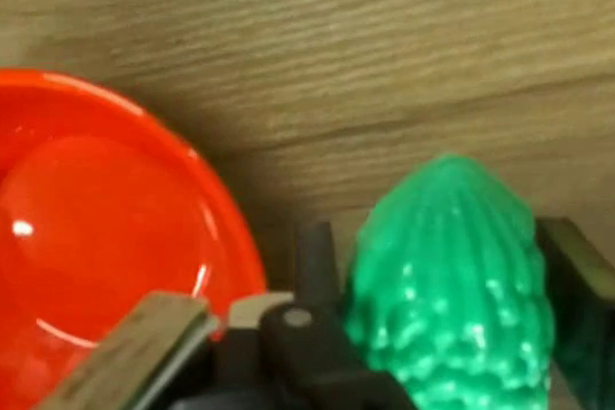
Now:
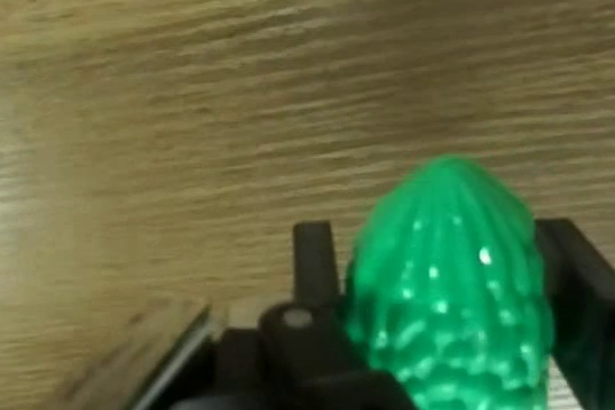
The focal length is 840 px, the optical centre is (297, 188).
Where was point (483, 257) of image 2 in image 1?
moved
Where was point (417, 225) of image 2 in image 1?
moved
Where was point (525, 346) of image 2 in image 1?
moved
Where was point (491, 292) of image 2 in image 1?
moved
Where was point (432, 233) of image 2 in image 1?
moved
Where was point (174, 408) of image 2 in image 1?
on the gripper
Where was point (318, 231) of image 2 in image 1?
on the gripper
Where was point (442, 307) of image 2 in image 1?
moved
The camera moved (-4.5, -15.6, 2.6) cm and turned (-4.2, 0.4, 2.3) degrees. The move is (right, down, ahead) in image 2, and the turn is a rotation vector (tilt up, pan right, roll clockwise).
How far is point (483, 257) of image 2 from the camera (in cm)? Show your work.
In image 1: it moved, so can't triangulate
Estimated depth ≈ 14.6 cm
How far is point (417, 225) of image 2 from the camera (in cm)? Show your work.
In image 1: it moved, so can't triangulate
Estimated depth ≈ 15.1 cm
